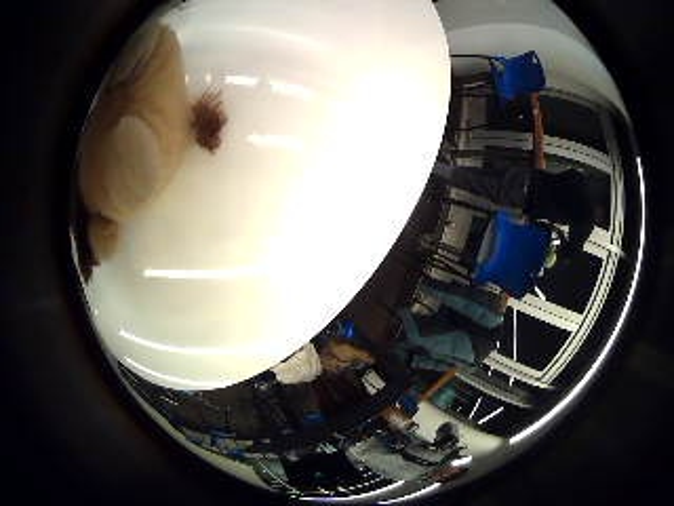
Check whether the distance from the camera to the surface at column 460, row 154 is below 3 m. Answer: Yep
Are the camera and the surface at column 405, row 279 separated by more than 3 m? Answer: Nope
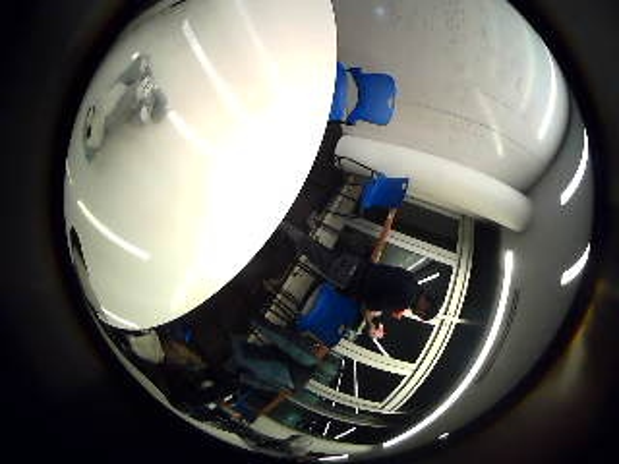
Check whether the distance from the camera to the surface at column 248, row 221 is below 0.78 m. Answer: Yep
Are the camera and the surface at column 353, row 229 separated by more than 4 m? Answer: Nope
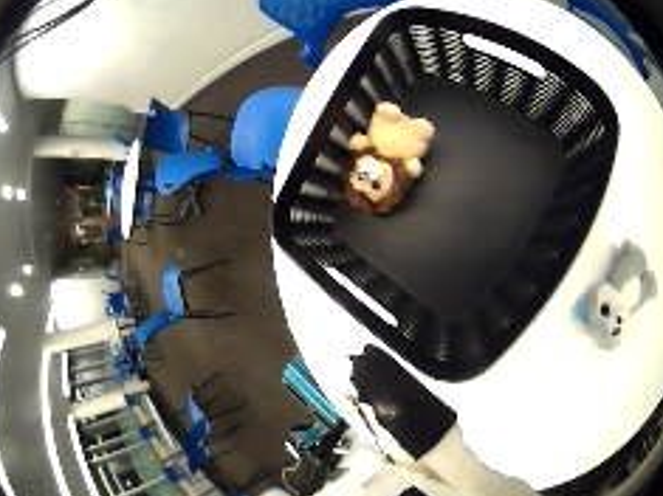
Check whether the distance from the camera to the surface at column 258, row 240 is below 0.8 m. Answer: Nope
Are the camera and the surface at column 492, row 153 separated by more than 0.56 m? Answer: Nope
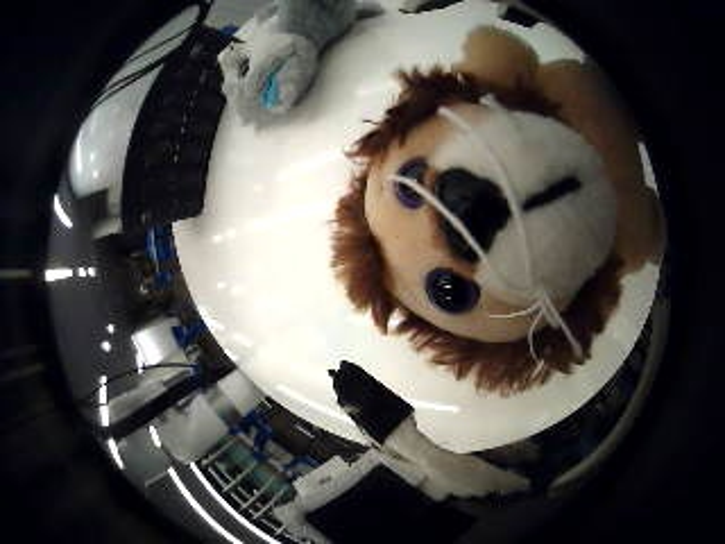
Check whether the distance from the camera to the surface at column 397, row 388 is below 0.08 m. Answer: Nope
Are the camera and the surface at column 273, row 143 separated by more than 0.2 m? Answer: Nope
